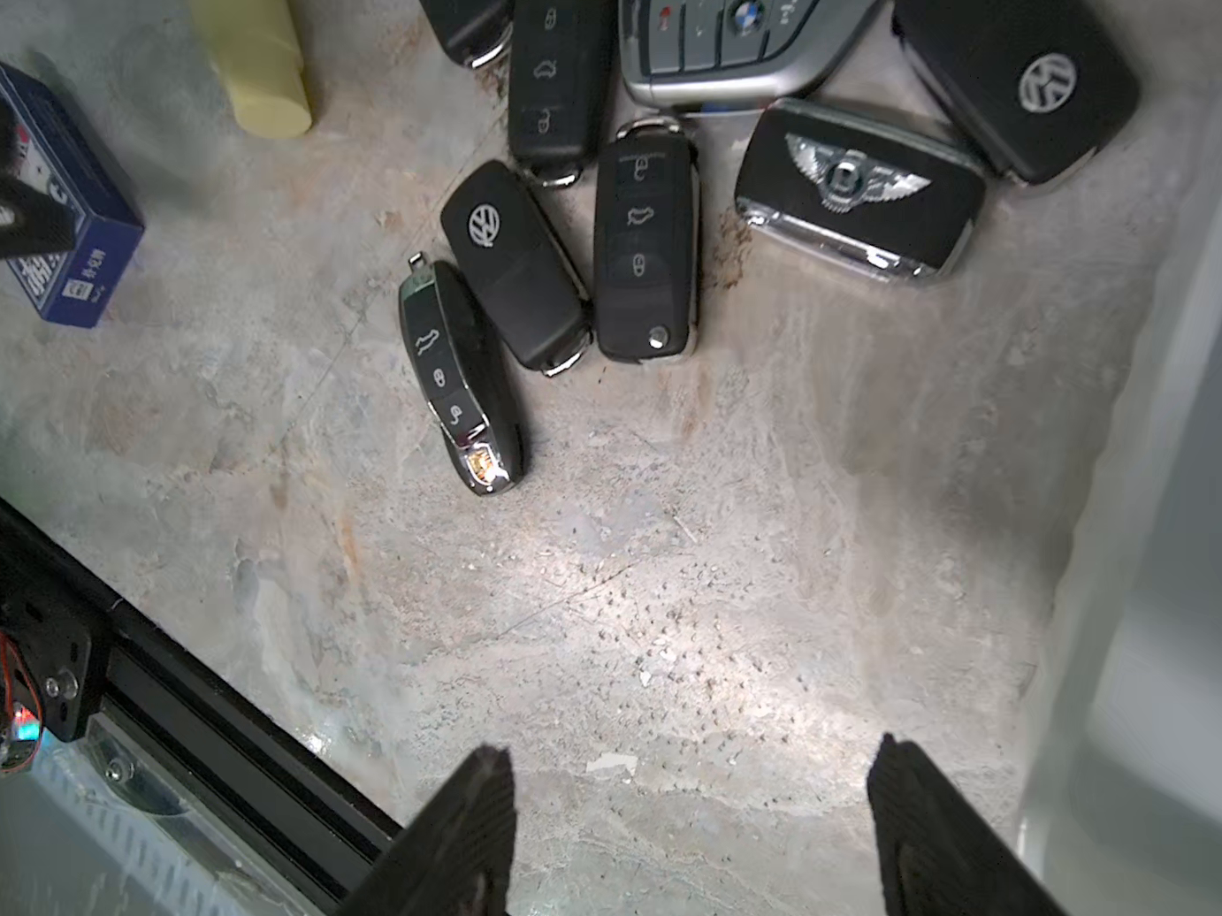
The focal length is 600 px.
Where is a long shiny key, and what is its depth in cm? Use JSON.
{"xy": [460, 376], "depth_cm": 21.5}
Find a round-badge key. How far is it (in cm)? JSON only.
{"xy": [515, 268], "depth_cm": 20.9}
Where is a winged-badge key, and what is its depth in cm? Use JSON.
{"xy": [857, 188], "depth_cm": 17.5}
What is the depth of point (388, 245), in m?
0.242
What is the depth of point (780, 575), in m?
0.199
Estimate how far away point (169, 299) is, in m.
0.279
